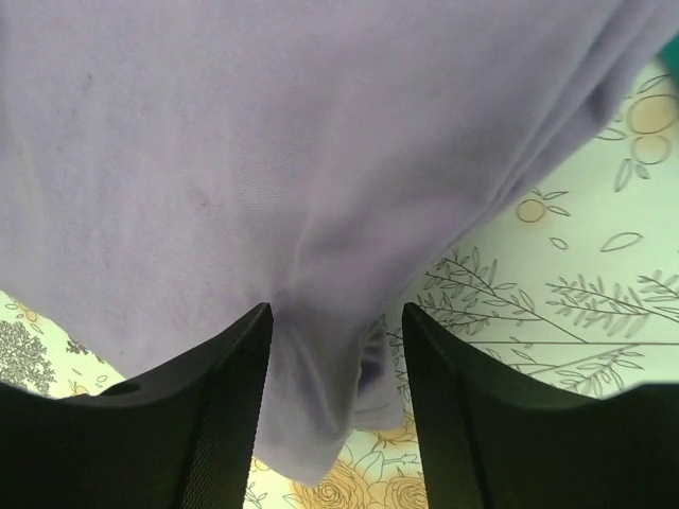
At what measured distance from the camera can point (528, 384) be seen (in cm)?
7.9

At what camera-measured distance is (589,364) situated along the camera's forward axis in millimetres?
149

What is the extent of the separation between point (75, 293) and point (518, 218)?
0.666 ft

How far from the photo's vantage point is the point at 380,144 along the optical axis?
137mm

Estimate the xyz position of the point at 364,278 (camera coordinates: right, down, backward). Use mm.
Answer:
(8, 7, -145)

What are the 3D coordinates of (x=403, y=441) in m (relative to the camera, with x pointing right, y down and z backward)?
(0.028, 0.080, -0.183)

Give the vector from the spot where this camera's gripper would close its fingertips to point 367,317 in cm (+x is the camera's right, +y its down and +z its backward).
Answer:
(1.1, 0.2, -0.2)

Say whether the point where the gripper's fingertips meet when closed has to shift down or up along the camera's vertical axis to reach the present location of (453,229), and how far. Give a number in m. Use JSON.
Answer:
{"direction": "up", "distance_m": 0.029}

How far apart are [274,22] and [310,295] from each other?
0.309 ft

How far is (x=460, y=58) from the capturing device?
0.411ft

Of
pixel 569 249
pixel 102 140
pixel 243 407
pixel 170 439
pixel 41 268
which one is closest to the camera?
pixel 170 439

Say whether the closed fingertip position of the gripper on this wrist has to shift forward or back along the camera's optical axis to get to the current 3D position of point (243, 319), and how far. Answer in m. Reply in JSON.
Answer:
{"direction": "back", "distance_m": 0.023}

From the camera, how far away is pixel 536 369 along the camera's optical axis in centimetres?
15.5

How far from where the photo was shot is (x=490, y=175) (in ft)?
0.42

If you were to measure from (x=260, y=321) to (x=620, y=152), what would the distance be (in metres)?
0.12

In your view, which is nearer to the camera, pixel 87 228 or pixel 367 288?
pixel 367 288

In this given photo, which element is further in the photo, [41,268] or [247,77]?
[41,268]

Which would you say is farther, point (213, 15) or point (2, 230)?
point (2, 230)

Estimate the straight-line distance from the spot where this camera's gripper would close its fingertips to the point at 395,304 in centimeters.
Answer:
2.8

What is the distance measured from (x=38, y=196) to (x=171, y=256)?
75mm

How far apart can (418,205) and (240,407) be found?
0.265 ft

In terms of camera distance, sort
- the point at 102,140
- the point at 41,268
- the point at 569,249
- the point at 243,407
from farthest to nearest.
the point at 41,268 → the point at 102,140 → the point at 569,249 → the point at 243,407

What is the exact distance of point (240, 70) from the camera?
5.73 inches

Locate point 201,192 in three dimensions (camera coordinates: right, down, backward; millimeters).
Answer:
(-55, -27, -166)

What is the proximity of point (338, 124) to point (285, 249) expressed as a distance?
0.05 m

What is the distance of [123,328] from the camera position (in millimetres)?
201

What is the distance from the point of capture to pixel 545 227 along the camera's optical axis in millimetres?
140
